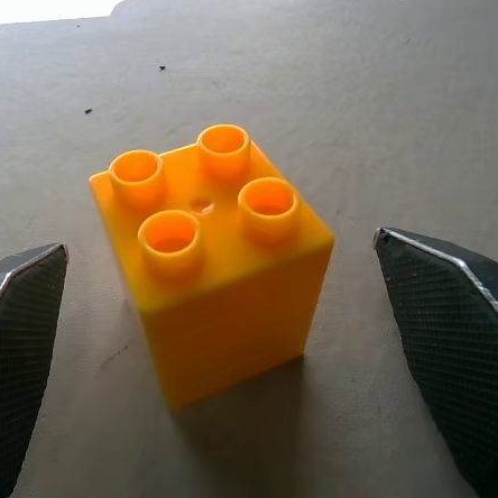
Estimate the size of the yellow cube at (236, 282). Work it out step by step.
Actual size ≈ 5.0 cm
Edge pixels: (188, 145), (267, 369)
Size in the image = √((267 − 188)² + (369 − 145)²) = 238 px
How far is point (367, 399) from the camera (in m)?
0.090
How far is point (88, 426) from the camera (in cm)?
8.9
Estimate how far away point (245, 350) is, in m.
0.086
